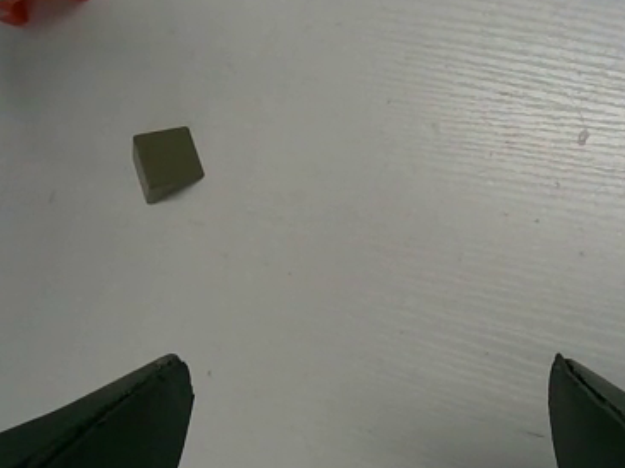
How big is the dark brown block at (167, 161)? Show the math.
Physical size ≈ 3.2 cm
Edge pixels: (137, 172), (196, 152)
Size in pixels = √((196 - 137)² + (172 - 152)²) = 62 px
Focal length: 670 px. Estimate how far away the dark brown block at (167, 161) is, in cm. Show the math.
Depth = focal length × physical size / size in pixels = 670 × 3.2 / 62 = 34.6 cm
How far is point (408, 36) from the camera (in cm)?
30.4
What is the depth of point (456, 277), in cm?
30.2
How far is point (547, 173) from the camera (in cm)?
28.5
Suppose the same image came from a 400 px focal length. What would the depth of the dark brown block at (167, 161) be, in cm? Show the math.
Depth = focal length × physical size / size in pixels = 400 × 3.2 / 62 = 20.6 cm
